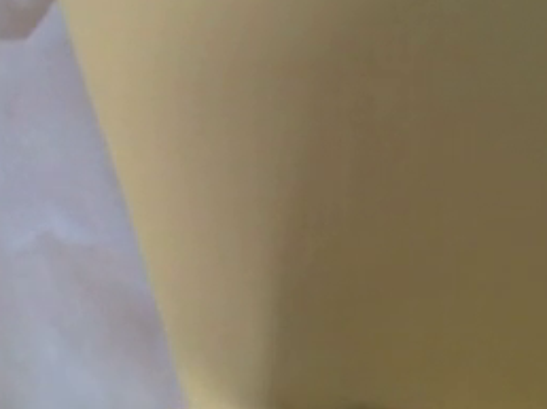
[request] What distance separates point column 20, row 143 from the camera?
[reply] 0.120 meters.
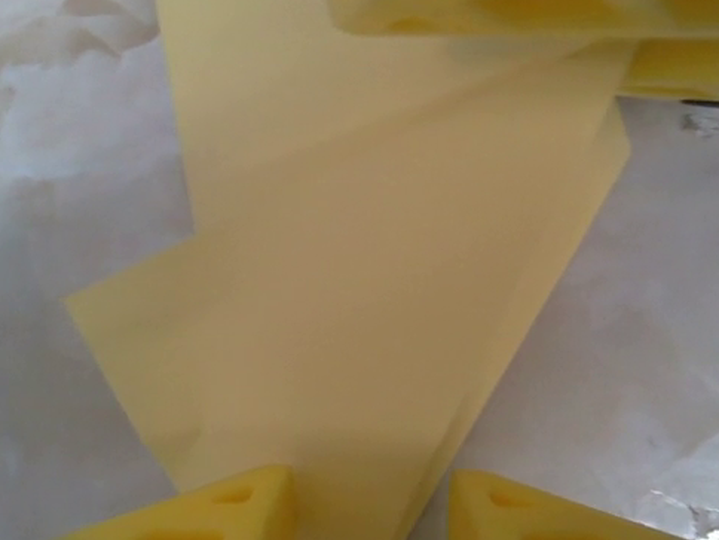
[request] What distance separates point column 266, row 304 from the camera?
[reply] 0.124 meters.
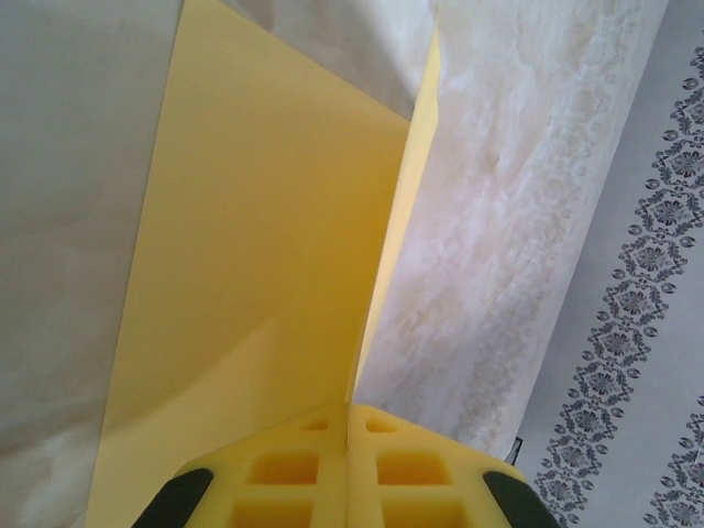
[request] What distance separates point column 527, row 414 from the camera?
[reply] 0.630 meters.
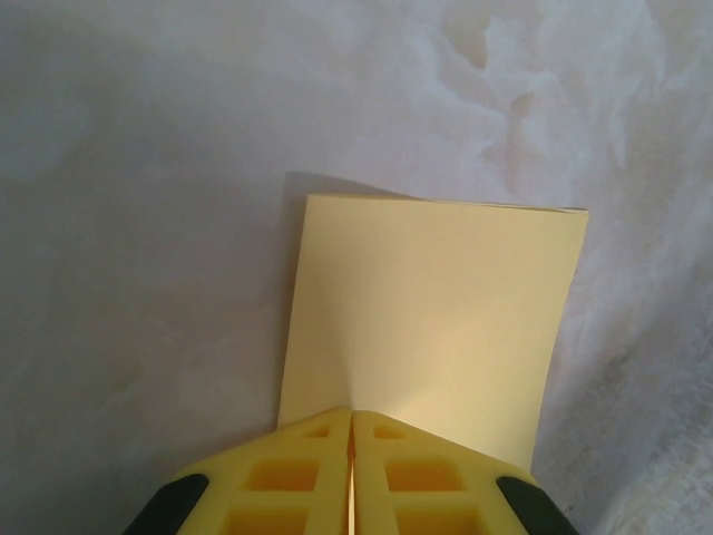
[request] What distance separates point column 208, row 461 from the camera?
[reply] 0.068 meters.
